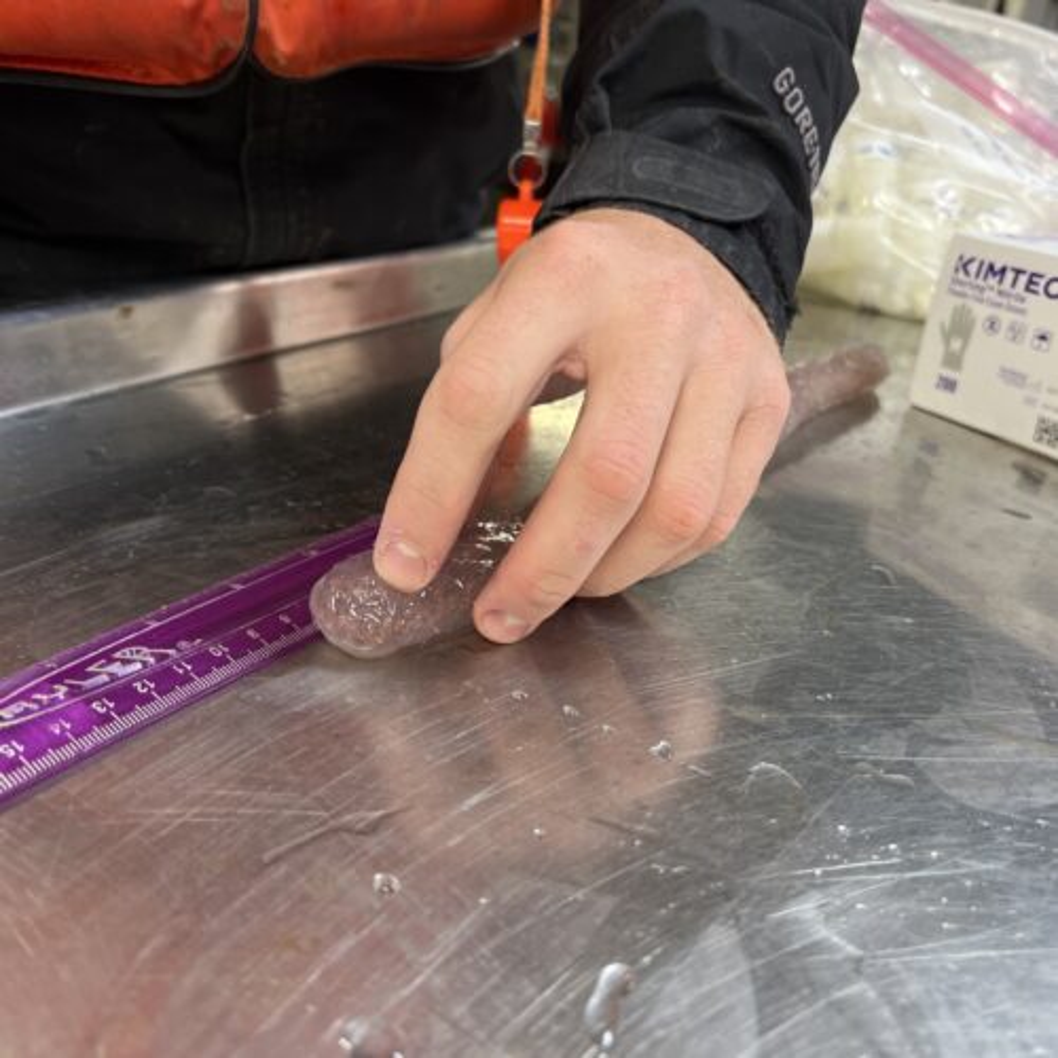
1. What is the depth value of the jacket cuff at <695, 210>, in centimetres? Just the number.
41.5
2. camera to point <83, 570> distance pls
Measure in centimetres. Just the number.
41.4
3. the camera and point <1033, 274> more than 30 cm apart? Write 1 for yes and 0 for no.
1
